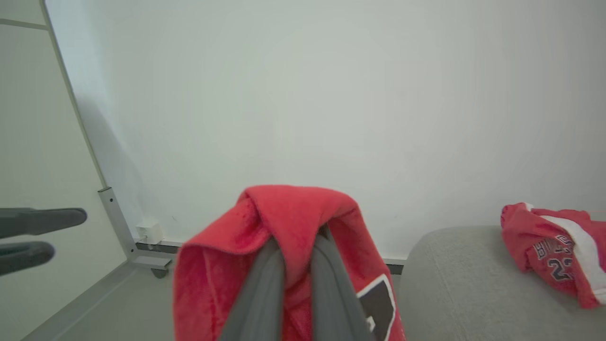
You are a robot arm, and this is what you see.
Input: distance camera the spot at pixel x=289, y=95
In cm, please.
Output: ~67.9 cm.
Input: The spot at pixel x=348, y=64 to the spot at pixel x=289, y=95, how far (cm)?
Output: ~18.2 cm.
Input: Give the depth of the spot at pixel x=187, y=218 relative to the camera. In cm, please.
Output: ~97.1 cm.
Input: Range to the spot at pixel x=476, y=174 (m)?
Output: ~0.628 m.
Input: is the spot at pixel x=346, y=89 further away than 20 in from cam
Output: Yes.
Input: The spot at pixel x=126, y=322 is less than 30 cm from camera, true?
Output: No.
